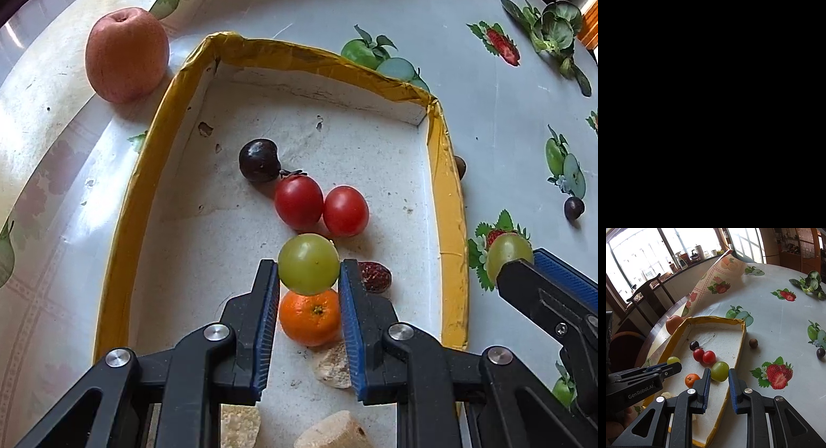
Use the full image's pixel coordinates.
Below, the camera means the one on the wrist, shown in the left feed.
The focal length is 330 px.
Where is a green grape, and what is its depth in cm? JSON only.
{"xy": [309, 264], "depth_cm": 11.2}
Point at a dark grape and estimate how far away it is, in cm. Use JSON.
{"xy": [259, 161], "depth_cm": 19.8}
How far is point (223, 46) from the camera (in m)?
0.211
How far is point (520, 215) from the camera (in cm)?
26.1
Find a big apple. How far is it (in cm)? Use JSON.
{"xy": [127, 55], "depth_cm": 18.9}
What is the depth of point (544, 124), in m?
0.313
